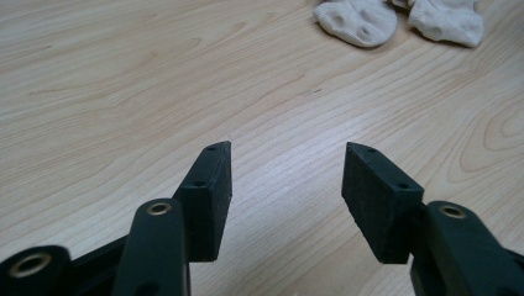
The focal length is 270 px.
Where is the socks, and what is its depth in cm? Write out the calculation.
Location: (359, 21)
Endpoints: (319, 24), (396, 24)
Span in the image = 396 - 319 = 77 px
True span ~ 7.1 cm
Distance from the camera = focal length * true span / span in the image = 270 * 7.1 / 77 = 24.9 cm
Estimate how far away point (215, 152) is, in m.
0.10
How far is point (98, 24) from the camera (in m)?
0.26
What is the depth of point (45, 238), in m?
0.14
